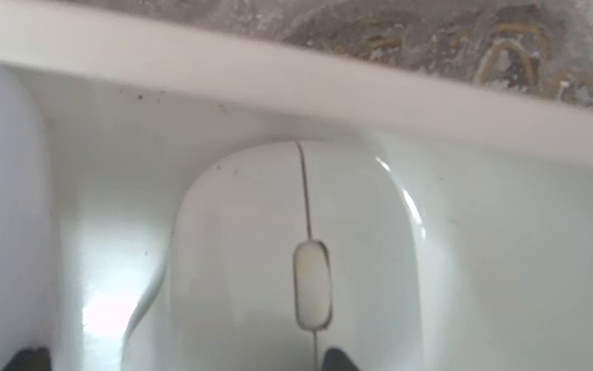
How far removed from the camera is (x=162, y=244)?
120 mm

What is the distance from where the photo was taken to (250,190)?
0.100 metres

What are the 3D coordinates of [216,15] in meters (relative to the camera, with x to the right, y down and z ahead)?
(-0.018, -0.036, 0.108)

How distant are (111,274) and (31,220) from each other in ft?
0.112

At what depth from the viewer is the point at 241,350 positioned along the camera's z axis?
0.100 meters

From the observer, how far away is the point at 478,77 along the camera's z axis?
134 millimetres

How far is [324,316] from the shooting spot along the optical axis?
10.4 centimetres

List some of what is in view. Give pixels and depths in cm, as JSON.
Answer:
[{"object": "glossy white mouse", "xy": [232, 254], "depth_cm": 9.9}]

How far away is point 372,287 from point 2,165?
7.5 centimetres

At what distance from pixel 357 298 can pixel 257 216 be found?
0.080 ft

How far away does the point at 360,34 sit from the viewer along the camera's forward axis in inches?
4.74

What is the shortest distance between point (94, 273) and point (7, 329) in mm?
29

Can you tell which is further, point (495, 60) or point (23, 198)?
point (495, 60)

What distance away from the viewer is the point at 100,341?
0.403 ft

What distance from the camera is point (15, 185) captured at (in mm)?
84

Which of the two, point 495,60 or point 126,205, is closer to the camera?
point 126,205

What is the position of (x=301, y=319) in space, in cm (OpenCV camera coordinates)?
(0.0, 2.3, 10.2)

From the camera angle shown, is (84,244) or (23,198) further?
(84,244)
